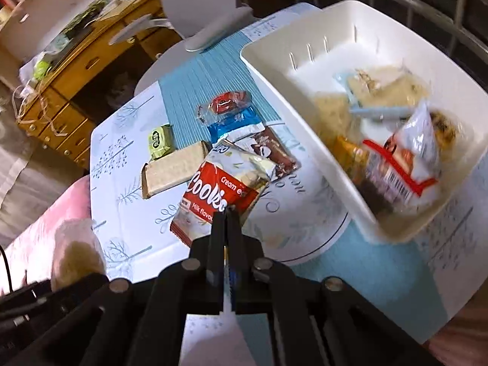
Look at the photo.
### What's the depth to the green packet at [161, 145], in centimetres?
around 39.0 centimetres

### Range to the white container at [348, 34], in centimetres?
around 34.6 centimetres

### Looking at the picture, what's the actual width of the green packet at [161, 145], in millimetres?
around 46 millimetres

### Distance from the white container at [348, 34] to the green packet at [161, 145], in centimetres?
around 40.3 centimetres

